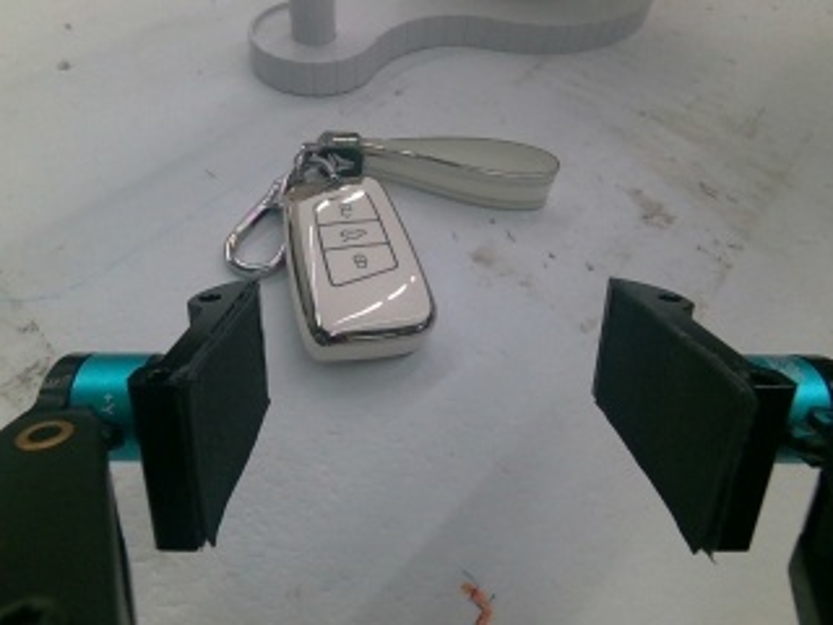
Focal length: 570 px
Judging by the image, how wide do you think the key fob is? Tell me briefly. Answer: Close to 3.9 centimetres.
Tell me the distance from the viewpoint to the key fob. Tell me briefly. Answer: It's roughly 16.4 centimetres from the lens.
